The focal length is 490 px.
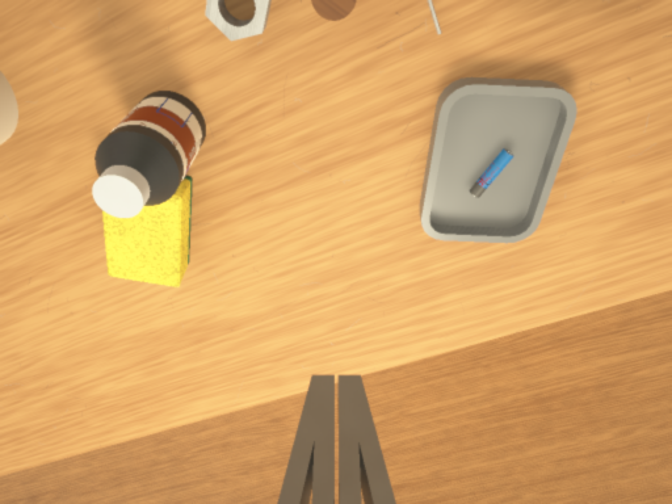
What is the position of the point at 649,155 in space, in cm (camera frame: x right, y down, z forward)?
(25.5, -7.9, 39.8)

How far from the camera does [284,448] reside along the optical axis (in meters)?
2.183

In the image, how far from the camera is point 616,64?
0.356 metres

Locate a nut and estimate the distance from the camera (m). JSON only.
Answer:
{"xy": [235, 24], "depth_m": 0.330}

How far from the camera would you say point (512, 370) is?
185.2cm

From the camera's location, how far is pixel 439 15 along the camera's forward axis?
0.338m

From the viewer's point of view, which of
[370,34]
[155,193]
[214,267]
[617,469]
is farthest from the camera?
[617,469]

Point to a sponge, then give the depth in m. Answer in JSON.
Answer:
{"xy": [152, 240], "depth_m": 0.410}

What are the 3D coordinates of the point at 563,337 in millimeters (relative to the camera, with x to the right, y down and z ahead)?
(813, 307, 1743)

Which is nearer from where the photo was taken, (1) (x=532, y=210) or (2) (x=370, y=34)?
(2) (x=370, y=34)

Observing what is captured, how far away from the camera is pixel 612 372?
6.065 feet

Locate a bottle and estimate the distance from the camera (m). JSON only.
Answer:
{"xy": [147, 154], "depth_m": 0.307}

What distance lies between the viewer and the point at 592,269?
469mm

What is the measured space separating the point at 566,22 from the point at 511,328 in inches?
11.83

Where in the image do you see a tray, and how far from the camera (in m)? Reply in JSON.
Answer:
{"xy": [478, 141], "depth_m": 0.390}

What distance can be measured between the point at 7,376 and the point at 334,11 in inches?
22.20

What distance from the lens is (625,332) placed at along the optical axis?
172.3 cm

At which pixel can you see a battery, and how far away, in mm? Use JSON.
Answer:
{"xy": [491, 172], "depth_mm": 395}

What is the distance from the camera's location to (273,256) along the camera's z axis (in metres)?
0.465

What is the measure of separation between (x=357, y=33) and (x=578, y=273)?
12.12 inches

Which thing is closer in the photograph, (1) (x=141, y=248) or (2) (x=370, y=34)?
(2) (x=370, y=34)

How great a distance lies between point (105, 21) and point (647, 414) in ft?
7.687
